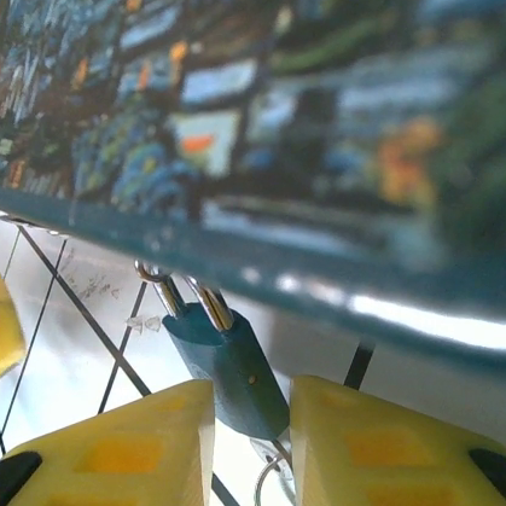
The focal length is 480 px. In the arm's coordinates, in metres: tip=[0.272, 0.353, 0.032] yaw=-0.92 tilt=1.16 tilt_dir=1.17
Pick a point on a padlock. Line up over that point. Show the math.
Padlock: pixel (216, 344)
Spot straight below the gripper: (252, 402)
Error right in the image ≈ 0.004 m
Error up in the image ≈ 0.009 m
Image right, in the arm's axes = (cos(yaw), sin(yaw)) = (cos(-0.92), sin(-0.92)) = (0.606, -0.796)
Image up, in the arm's axes = (-sin(yaw), cos(yaw)) = (0.796, 0.606)
Move = error right × image right + error up × image up = 0.004 × (0.606, -0.796) + 0.009 × (0.796, 0.606) = (0.010, 0.002) m
New position = tip + move = (0.272, 0.353) + (0.010, 0.002) = (0.282, 0.355) m
Length of the move = √(0.010² + 0.002²) = 0.010 m
Already lined up (within 0.02 m)? 0.010 < 0.02, so yes
